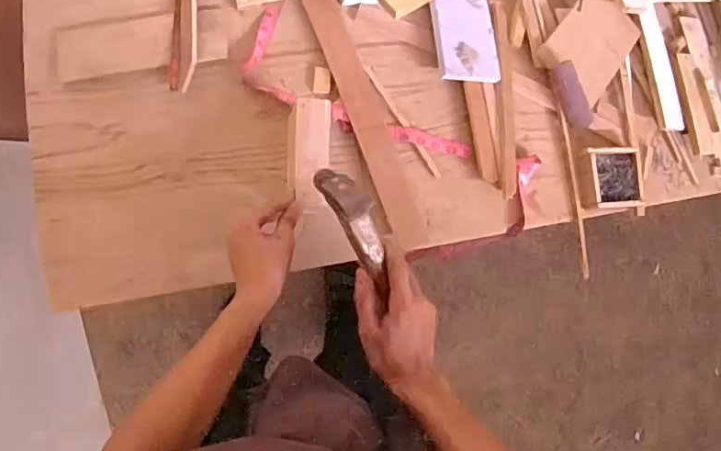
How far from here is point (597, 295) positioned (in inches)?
68.59

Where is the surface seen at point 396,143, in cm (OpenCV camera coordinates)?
(4.8, -11.0, 74.9)

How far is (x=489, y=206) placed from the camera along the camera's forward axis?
2.606ft

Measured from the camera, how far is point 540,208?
82.2 cm

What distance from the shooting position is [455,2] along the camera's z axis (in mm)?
771

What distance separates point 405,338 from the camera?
0.545 metres

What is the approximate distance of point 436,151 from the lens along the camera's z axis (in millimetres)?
779

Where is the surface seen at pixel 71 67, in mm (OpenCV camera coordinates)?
(-368, -211, 642)

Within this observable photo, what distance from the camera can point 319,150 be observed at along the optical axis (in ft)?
2.176

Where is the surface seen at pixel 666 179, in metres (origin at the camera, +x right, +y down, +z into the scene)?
(0.540, -0.086, 0.886)

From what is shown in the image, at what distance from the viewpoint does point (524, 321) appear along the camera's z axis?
5.562ft

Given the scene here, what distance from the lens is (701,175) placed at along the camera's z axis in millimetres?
914
